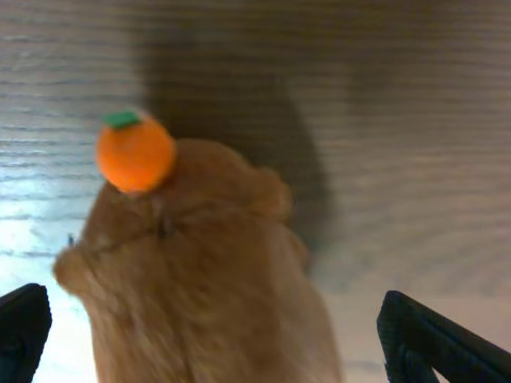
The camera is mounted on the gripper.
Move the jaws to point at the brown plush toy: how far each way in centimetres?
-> Left 0.7 cm / up 1.7 cm.
